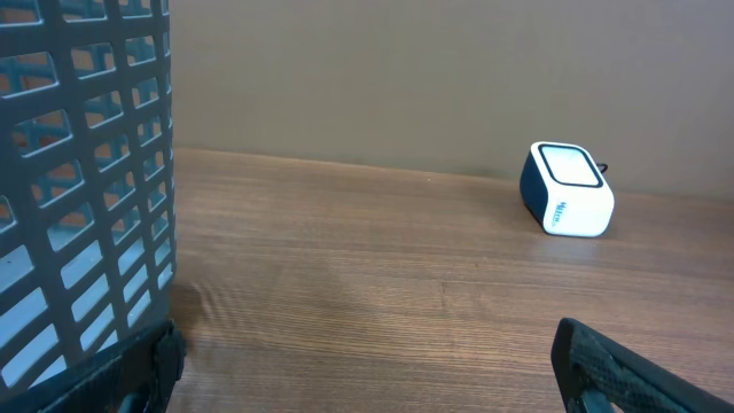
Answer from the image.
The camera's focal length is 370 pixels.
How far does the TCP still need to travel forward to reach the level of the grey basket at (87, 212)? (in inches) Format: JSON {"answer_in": 3.6}
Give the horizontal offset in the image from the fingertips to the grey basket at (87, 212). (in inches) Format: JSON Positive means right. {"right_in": -5.4}
